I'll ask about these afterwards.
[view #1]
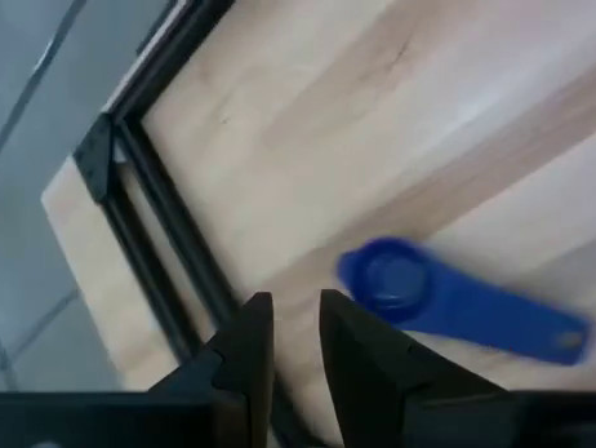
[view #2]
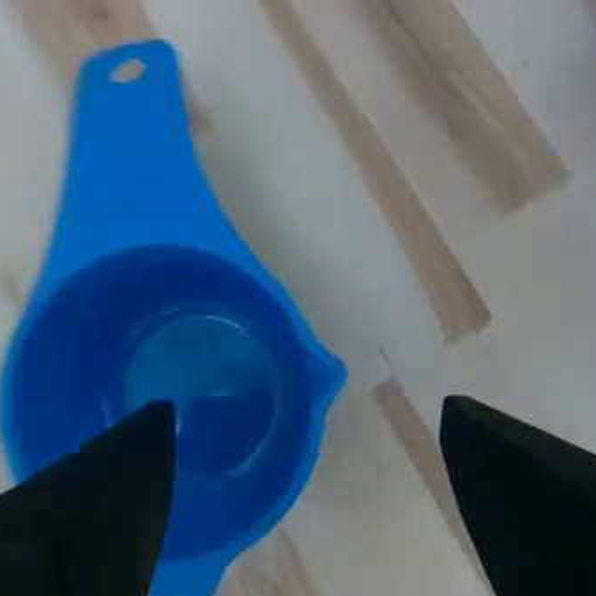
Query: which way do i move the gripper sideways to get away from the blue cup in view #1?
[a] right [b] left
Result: b
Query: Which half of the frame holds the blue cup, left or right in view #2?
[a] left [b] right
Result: a
